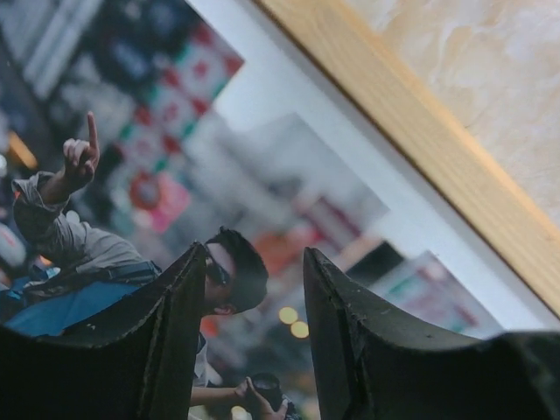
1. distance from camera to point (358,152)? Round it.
15 centimeters
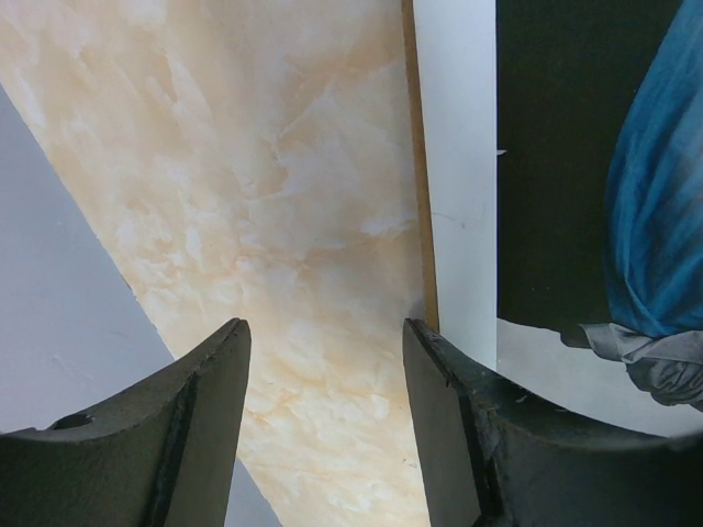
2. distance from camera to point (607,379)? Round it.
13 centimeters
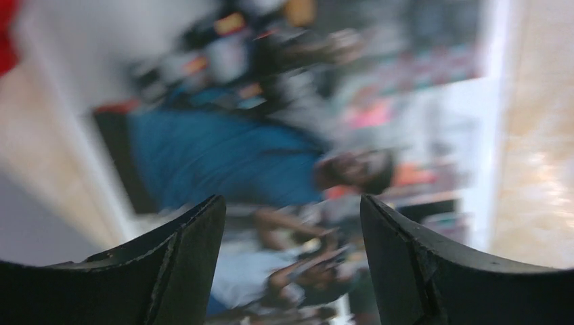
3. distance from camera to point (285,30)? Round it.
18 centimeters
